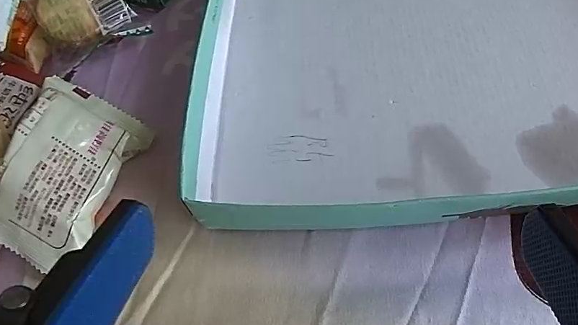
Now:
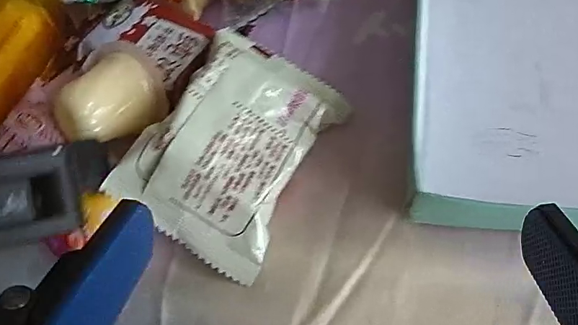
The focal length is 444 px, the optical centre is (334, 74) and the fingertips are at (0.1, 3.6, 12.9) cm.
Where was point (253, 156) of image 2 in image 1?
[68, 181]
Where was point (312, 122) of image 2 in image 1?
[117, 149]
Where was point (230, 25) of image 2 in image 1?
[59, 72]
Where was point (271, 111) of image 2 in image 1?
[83, 142]
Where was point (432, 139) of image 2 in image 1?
[223, 154]
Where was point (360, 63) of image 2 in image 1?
[167, 91]
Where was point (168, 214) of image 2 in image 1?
[9, 232]
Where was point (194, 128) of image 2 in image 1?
[22, 160]
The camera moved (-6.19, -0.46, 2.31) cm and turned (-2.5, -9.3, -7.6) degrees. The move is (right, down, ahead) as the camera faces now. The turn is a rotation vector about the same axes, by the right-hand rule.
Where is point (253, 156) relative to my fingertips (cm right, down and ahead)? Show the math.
In image 1: (68, 181)
Lens distortion: too large to triangulate
Depth by eye ≈ 15.9 cm
Right of the camera = (x − centre x) × depth / focal length = (253 − 334) × 15.9 / 444 = -2.9 cm
Down from the camera = (y − centre y) × depth / focal length = (156 − 74) × 15.9 / 444 = 2.9 cm
From the fingertips = (right, down, depth) − fingertips = (-2.9, 2.9, 15.9) − (0.1, 3.6, 12.9) = (-3.0, -0.7, 3.0) cm
Would closing now pinch that exact spot? no
